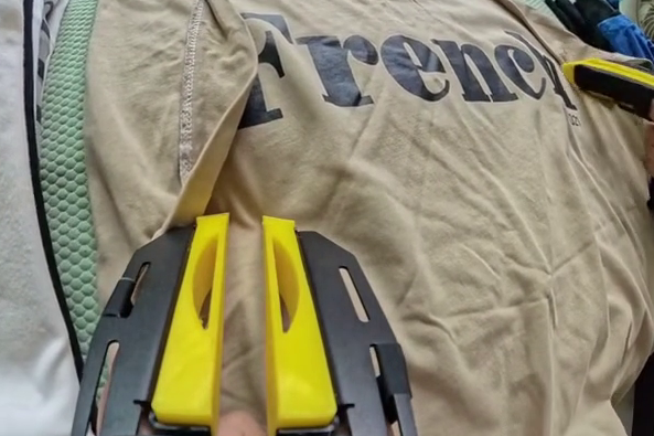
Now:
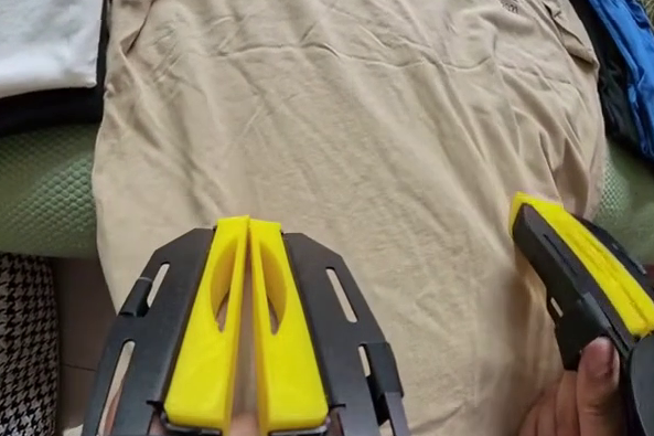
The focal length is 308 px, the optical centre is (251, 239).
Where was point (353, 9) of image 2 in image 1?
[449, 208]
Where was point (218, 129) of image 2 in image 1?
out of view
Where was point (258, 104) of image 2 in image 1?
out of view
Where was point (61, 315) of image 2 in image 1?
out of view
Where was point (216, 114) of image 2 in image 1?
out of view
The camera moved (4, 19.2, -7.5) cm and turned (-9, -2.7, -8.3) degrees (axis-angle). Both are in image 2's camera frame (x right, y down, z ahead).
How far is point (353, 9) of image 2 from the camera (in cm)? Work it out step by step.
Match in image 1: (449, 208)
Lens distortion: too large to triangulate
Depth ≈ 23.8 cm
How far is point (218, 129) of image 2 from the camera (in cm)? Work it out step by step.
Match in image 1: out of view, so can't triangulate
Depth ≈ 21.6 cm
